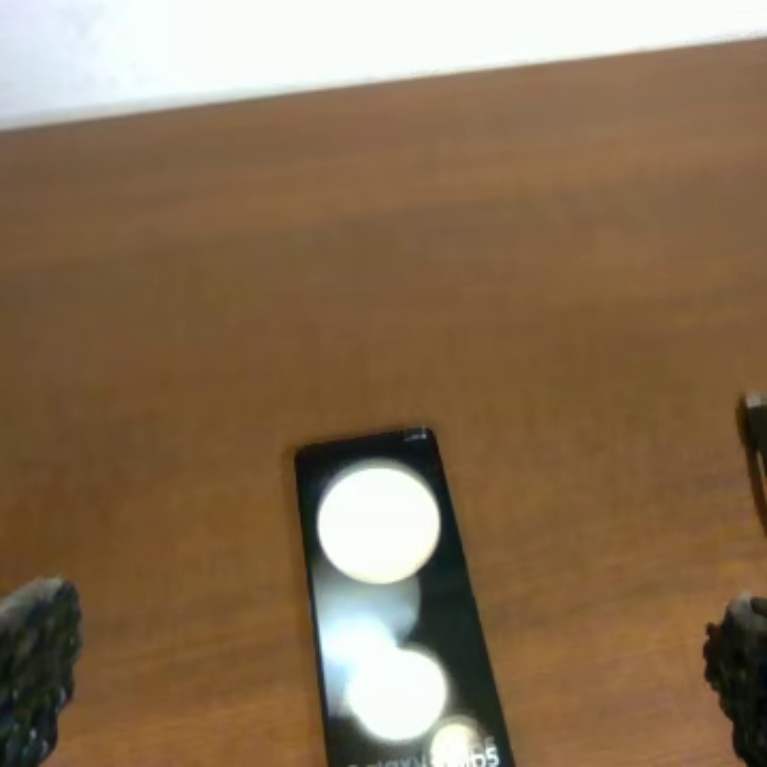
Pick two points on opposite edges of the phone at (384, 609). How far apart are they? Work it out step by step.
Real span ≈ 7.0 cm
Opposite edges: (313, 621), (471, 595)
Span in pixels = √((471 − 313)² + (621 − 595)²) = 160 px
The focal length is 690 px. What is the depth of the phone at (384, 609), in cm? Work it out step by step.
Depth = focal length × real span ÷ span in pixels = 690 × 7.0 ÷ 160 = 30.2 cm
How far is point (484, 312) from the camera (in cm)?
40.7
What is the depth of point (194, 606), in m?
0.309
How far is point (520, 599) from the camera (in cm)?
30.8
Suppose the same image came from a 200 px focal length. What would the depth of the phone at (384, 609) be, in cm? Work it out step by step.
Depth = focal length × real span ÷ span in pixels = 200 × 7.0 ÷ 160 = 8.8 cm
